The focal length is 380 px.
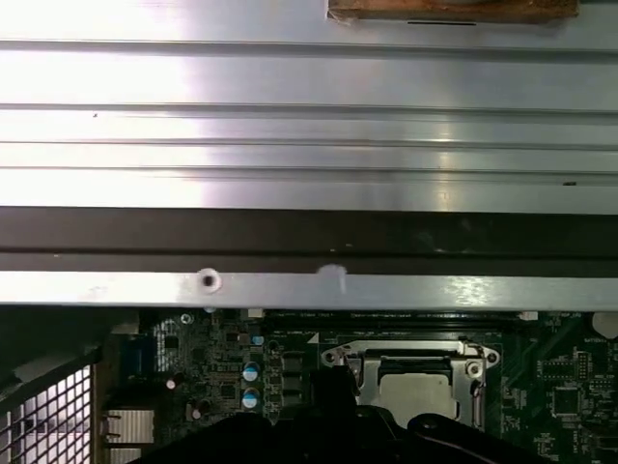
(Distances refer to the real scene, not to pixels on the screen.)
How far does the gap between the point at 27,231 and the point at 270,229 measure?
4.5cm

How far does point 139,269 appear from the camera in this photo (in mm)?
71

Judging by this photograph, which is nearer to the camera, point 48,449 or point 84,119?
point 48,449

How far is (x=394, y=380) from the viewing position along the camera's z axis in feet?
0.697

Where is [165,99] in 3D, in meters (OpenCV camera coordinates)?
(-0.091, -0.088, 0.245)

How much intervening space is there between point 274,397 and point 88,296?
0.169 m

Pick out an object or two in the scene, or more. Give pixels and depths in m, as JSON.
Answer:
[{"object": "motherboard", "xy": [223, 359], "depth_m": 0.219}, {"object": "table slats", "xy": [309, 135], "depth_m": 0.251}]

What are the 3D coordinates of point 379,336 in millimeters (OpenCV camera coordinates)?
(42, 58, 219)

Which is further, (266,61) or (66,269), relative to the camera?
(266,61)

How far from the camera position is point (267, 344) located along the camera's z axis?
8.63 inches

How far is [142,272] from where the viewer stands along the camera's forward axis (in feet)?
0.232

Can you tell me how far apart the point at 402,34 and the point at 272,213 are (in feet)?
0.740

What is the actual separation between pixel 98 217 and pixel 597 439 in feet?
0.925

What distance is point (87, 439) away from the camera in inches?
7.00

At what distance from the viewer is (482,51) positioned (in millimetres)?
247

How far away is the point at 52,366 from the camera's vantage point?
12.9 centimetres

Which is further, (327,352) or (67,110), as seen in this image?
(67,110)

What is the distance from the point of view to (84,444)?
0.575 feet
